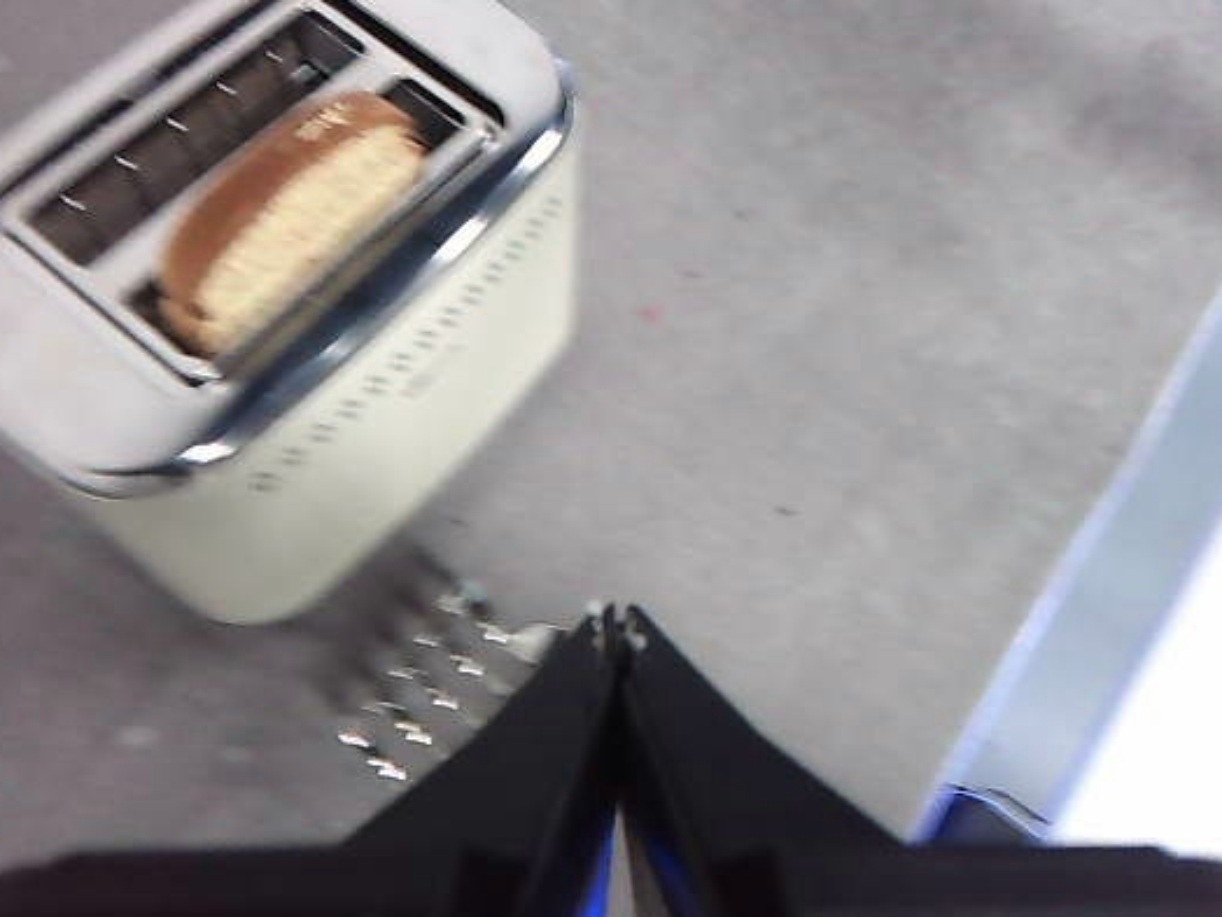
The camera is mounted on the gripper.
[request] If the robot turned its wrist camera as little as possible so that the toaster just slipped out of view, would it turn left or right?
[reply] right
[request] If the image were mistakenly rotated a full 360 degrees, which side of centre would the toaster land on, right or left?
[reply] left
